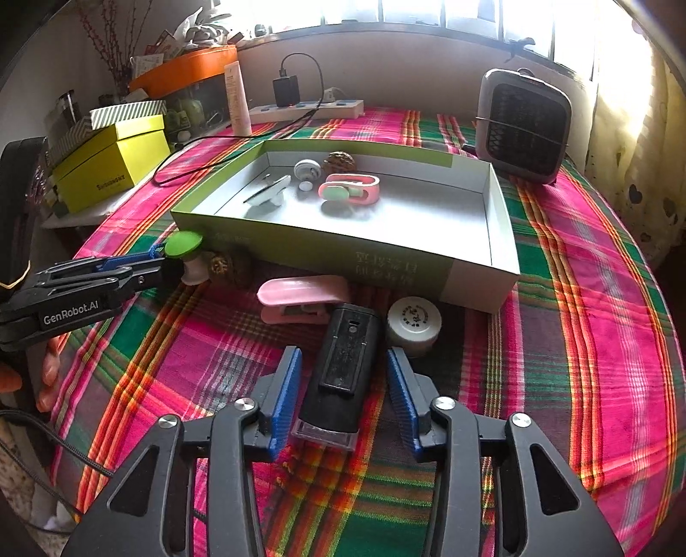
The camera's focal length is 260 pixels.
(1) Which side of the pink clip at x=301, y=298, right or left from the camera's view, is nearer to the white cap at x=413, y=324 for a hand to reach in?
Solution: right
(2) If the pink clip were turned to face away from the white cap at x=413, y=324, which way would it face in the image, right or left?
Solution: left
